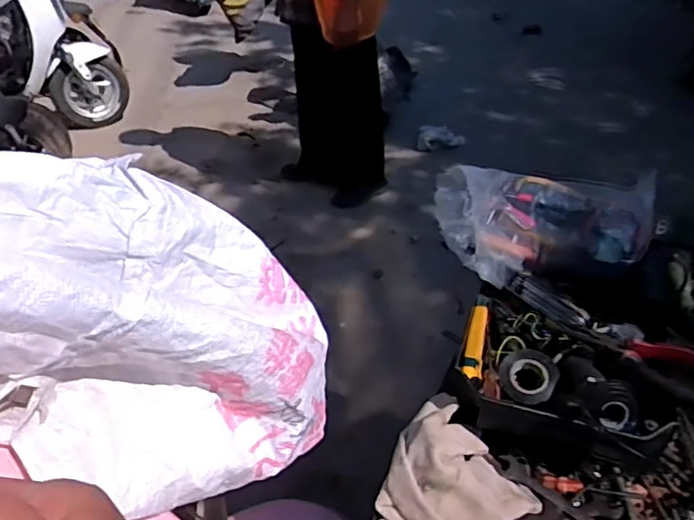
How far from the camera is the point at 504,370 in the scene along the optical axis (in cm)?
63.0

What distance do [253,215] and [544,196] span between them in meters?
1.670

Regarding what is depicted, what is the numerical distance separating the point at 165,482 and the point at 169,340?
11.6 cm

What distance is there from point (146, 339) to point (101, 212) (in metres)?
0.105

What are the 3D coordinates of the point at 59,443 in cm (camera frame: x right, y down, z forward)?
(-21.0, 13.4, 44.3)

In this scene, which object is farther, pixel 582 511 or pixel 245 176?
pixel 245 176

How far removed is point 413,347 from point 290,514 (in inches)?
37.55

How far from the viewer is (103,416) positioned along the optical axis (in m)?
0.471

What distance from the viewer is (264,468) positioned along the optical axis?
54.1 cm

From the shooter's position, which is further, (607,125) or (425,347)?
(607,125)

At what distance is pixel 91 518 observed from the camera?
20.2cm

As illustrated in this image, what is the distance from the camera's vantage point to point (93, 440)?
0.455m

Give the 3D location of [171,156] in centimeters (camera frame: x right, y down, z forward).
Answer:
(-79.4, -46.8, 273.6)

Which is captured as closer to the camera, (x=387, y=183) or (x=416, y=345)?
(x=416, y=345)

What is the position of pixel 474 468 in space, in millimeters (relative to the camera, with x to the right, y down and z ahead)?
(118, 193, 559)

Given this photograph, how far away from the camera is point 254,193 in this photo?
7.989 feet

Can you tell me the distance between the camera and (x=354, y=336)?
1873 millimetres

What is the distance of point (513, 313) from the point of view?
685 millimetres

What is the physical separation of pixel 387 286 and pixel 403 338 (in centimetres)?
18.8

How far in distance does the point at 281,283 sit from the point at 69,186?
208mm

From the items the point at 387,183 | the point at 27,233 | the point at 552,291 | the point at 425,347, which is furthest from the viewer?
the point at 387,183

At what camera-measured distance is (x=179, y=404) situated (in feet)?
1.671

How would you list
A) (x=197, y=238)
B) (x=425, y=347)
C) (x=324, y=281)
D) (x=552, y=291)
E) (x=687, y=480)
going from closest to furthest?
(x=197, y=238) < (x=687, y=480) < (x=552, y=291) < (x=425, y=347) < (x=324, y=281)
